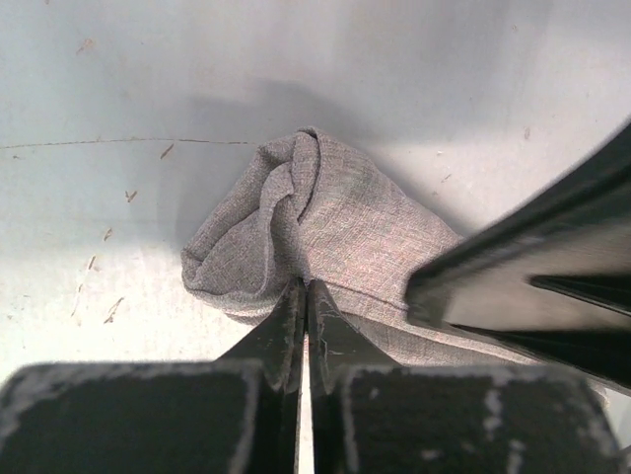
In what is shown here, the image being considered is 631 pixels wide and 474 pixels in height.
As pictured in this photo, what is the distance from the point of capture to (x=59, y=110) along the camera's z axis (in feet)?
0.41

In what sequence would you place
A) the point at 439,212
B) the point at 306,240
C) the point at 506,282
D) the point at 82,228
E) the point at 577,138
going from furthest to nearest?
the point at 577,138
the point at 439,212
the point at 306,240
the point at 82,228
the point at 506,282

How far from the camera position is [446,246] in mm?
190

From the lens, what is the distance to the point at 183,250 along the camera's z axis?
6.19 inches

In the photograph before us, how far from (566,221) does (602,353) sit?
0.04 metres

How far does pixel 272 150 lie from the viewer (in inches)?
6.01

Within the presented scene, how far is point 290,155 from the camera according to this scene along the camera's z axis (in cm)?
15.3

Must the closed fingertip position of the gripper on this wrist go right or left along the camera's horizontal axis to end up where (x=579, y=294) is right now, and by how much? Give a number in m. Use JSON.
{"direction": "right", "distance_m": 0.073}

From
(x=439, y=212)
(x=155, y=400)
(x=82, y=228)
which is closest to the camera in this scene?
(x=155, y=400)

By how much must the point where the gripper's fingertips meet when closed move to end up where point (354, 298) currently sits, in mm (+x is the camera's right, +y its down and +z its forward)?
(19, 8, 33)

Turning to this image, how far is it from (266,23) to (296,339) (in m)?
0.11

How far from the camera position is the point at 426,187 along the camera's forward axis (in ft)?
0.66

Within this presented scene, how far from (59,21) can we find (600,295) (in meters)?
0.17

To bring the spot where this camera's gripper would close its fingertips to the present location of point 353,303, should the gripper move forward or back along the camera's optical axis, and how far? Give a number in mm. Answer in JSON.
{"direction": "forward", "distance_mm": 34}

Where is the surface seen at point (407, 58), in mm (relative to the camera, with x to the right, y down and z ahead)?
(38, -73, 173)

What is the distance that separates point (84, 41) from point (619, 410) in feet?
1.71

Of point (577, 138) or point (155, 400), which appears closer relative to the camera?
point (155, 400)

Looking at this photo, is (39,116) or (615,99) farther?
(615,99)

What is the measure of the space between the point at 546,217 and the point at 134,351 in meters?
0.15

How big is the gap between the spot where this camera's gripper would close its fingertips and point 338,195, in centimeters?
3.6

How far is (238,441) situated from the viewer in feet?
0.10

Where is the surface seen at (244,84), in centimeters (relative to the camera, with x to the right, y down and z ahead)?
(-2.5, -5.3, 14.7)

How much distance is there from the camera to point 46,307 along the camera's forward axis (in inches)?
5.61

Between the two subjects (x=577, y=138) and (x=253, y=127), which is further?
(x=577, y=138)

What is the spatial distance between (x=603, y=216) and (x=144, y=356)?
0.16m

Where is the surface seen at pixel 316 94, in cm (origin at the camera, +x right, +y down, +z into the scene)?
(0.0, -5.4, 16.1)

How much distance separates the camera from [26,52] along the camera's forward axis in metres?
0.12
